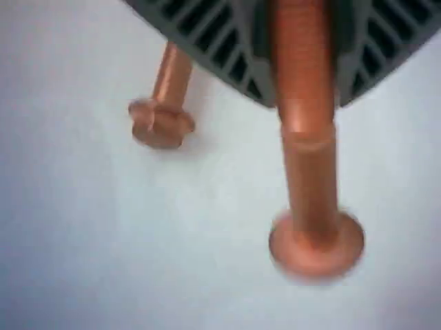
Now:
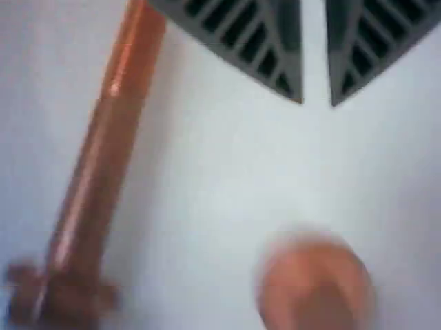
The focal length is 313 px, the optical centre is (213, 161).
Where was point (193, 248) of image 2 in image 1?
[188, 284]
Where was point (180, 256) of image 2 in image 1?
[178, 290]
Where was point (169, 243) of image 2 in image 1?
[171, 278]
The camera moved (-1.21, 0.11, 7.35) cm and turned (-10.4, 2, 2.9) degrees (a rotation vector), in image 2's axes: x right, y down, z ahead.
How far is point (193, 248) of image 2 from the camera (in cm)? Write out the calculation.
Match in image 1: (188, 284)
Lens distortion: small
With the camera's turn undone = (188, 284) rotated by (10.4, -2, -2.9) degrees = (183, 224)
Shift in y = 224 - 248 = -24 px
Pixels from centre = 224 - 161 = 63 px
Depth = (focal length · move down - pixels from centre · move ahead) / shift = (313 · 0.11 - 63 · 7.35) / (-24) = (34.43 - 463.05) / (-24) = -428.62 / (-24) = 17.9 cm
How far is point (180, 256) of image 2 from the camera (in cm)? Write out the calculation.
Match in image 1: (178, 290)
Lens distortion: small
With the camera's turn undone = (178, 290) rotated by (10.4, -2, -2.9) degrees = (174, 230)
Shift in y = 230 - 256 = -26 px
Pixels from centre = 230 - 161 = 69 px
Depth = (focal length · move down - pixels from centre · move ahead) / shift = (313 · 0.11 - 69 · 7.35) / (-26) = (34.43 - 507.15) / (-26) = -472.72 / (-26) = 18.2 cm
